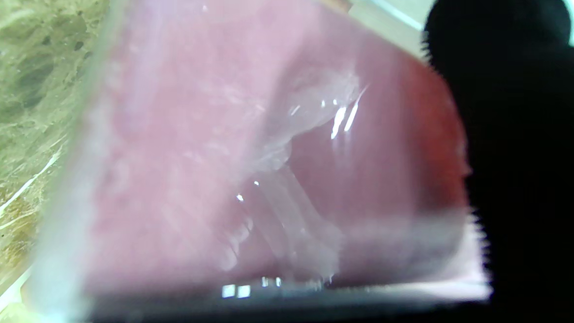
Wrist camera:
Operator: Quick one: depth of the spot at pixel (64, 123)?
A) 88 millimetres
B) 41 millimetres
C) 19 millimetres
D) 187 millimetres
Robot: D) 187 millimetres
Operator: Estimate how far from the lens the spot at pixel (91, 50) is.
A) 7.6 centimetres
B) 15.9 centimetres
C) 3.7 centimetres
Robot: B) 15.9 centimetres
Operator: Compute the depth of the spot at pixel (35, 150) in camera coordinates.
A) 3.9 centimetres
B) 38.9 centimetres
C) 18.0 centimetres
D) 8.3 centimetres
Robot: C) 18.0 centimetres
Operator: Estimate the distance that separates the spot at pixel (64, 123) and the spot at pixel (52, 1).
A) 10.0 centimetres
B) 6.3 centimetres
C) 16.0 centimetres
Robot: A) 10.0 centimetres
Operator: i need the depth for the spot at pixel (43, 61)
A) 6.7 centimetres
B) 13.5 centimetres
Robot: B) 13.5 centimetres
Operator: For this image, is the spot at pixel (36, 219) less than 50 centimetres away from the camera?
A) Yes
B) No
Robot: A) Yes
